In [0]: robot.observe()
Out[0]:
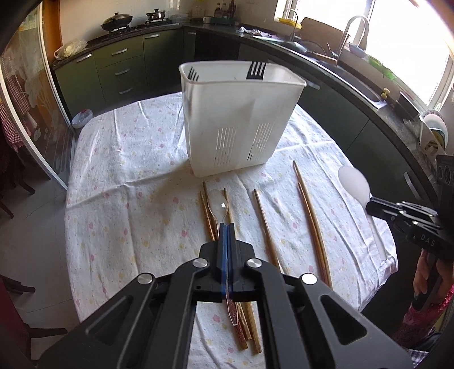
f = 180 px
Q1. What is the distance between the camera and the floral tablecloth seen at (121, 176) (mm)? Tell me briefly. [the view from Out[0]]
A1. Somewhere near 247 millimetres.

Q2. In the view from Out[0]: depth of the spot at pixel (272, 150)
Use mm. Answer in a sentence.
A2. It's 266 millimetres away.

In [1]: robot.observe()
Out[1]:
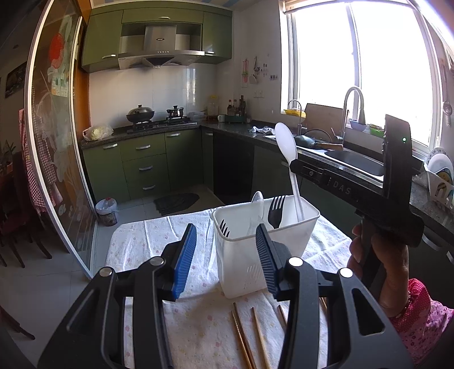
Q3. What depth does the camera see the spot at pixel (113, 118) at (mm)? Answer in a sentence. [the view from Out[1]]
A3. It's roughly 1663 millimetres from the lens.

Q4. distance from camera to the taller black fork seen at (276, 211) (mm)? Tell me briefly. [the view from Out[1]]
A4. Somewhere near 258 millimetres.

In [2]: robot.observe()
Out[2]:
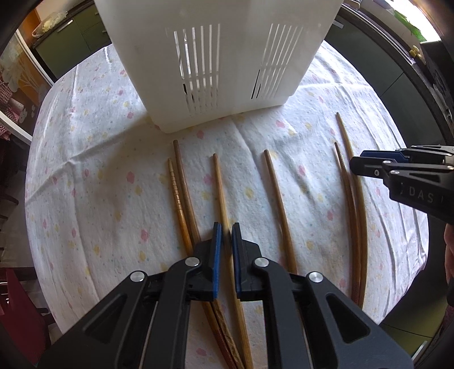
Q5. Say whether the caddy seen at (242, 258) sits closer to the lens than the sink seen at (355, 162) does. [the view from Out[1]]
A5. yes

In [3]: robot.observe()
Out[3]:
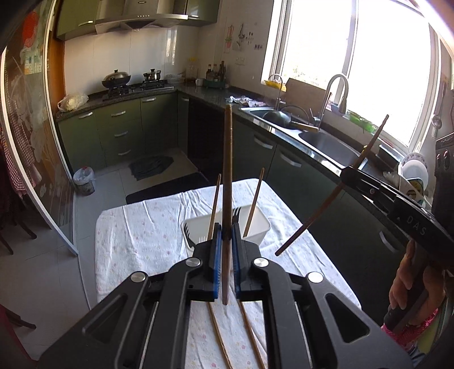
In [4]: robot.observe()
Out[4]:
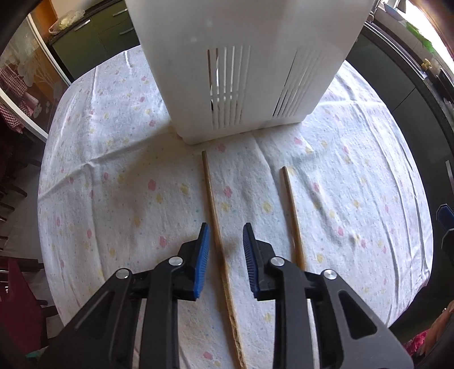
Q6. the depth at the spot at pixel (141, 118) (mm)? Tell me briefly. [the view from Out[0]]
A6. Close to 333 millimetres.

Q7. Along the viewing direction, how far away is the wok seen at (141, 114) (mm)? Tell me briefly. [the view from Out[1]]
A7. Around 1525 millimetres.

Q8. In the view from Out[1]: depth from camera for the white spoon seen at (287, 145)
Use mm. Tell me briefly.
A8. Maybe 221 millimetres.

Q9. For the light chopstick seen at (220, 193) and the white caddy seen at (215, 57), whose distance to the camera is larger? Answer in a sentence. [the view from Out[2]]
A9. I'd go with the light chopstick.

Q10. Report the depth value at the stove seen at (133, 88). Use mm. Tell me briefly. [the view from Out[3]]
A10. About 1486 millimetres from the camera.

